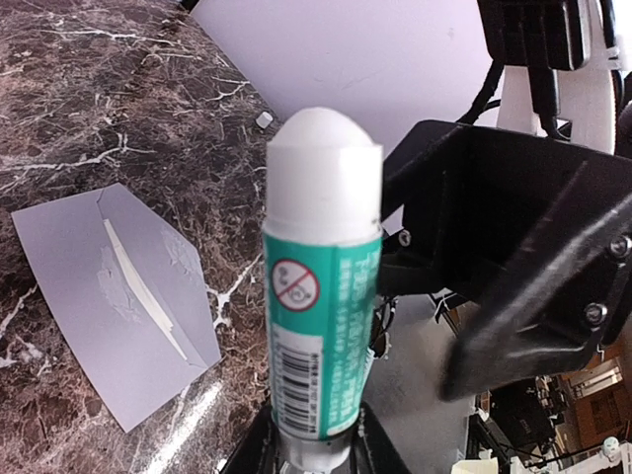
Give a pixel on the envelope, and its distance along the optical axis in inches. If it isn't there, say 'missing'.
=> (109, 295), 10.6 inches
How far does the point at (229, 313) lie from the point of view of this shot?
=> 14.5 inches
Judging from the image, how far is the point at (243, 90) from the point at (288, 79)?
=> 5.3 inches
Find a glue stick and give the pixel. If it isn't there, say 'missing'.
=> (322, 295)
